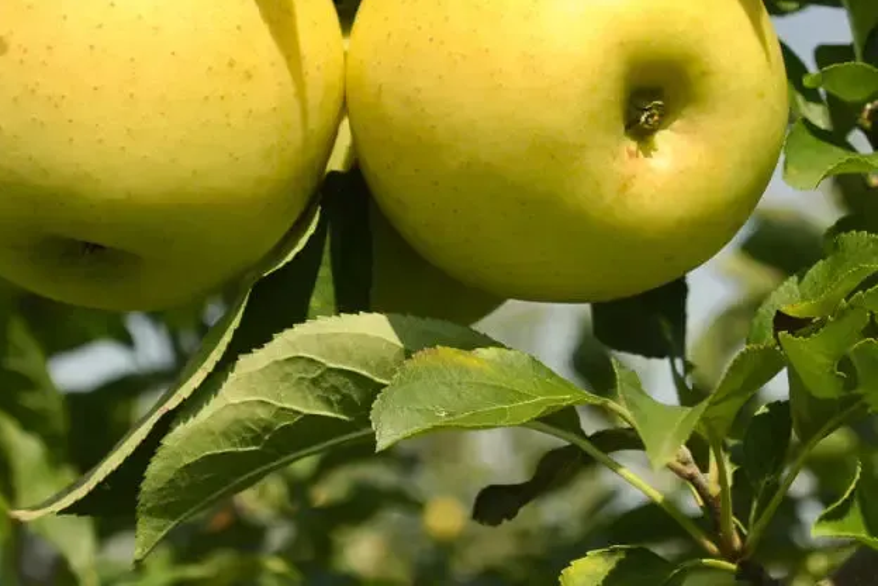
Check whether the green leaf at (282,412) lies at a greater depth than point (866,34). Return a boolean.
False
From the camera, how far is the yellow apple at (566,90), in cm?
38.1 centimetres.
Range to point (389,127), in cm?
39.7 centimetres.
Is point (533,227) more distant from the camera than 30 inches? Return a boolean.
False
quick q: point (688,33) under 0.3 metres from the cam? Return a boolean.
False
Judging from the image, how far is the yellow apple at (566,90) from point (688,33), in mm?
25 millimetres.
